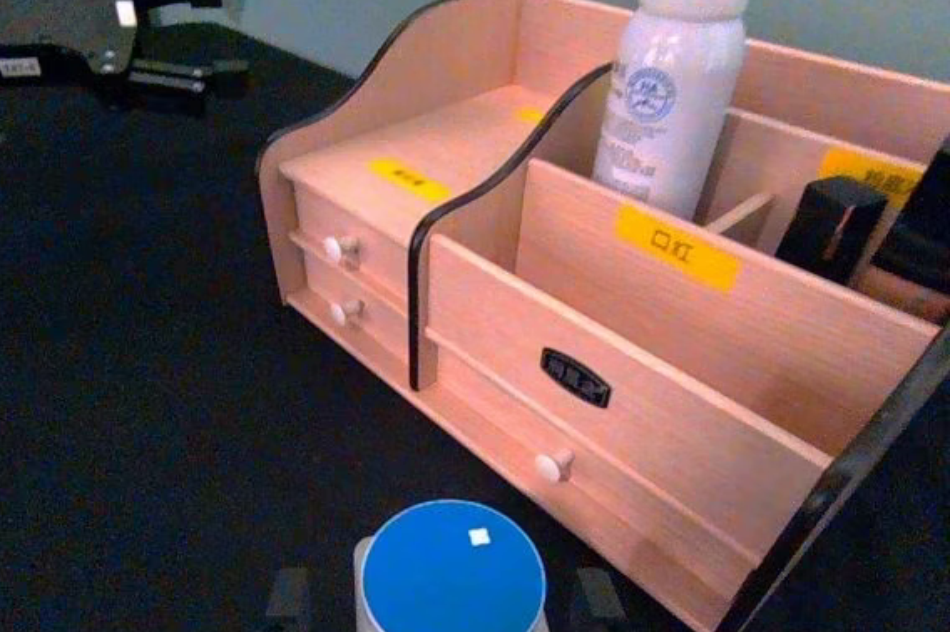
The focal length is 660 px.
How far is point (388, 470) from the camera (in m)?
0.293
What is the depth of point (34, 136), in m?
0.554
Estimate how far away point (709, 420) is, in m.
0.197
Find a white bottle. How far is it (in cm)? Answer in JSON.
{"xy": [684, 42], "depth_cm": 22.2}
